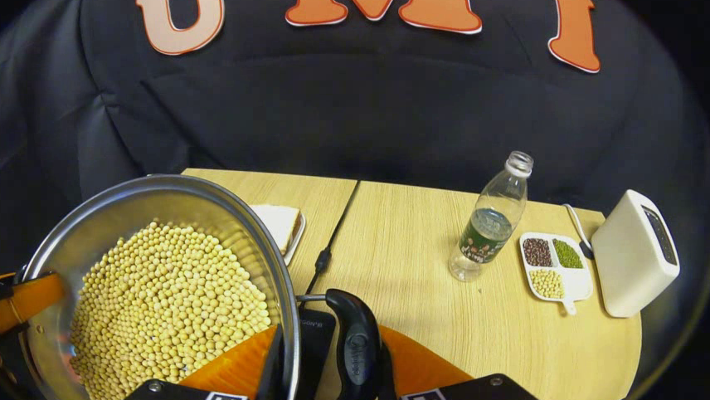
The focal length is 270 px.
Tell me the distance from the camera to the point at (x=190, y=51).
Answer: approximately 45.9 cm
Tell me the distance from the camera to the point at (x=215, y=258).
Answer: approximately 18.6 cm
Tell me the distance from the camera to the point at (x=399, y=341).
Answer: approximately 11.6 cm
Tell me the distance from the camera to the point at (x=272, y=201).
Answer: approximately 53.6 cm
